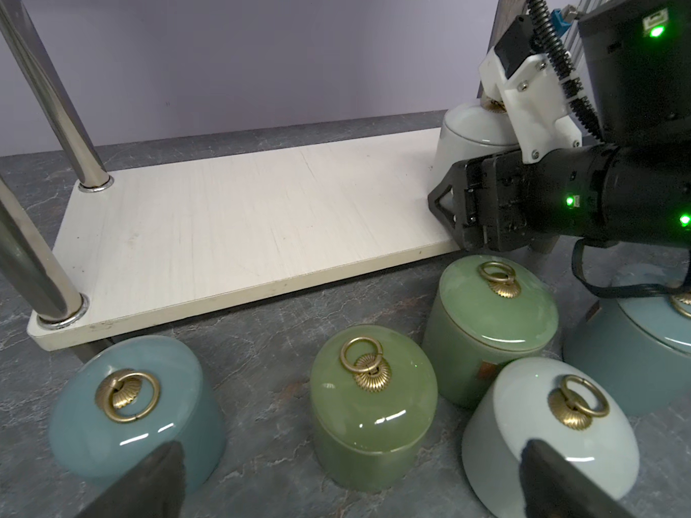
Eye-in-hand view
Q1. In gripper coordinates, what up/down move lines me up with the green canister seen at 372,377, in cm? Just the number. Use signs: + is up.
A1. -4.8

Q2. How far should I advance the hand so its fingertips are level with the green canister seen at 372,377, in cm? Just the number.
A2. 8.0

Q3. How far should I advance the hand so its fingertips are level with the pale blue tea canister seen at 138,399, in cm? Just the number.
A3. 6.8

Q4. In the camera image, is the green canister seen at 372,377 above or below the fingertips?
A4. Above.

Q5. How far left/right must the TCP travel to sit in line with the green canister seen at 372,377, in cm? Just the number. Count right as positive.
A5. 1.5

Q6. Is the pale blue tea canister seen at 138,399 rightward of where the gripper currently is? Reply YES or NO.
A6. NO.

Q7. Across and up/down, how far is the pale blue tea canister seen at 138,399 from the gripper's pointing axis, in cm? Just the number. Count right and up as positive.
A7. -10.7, -5.0

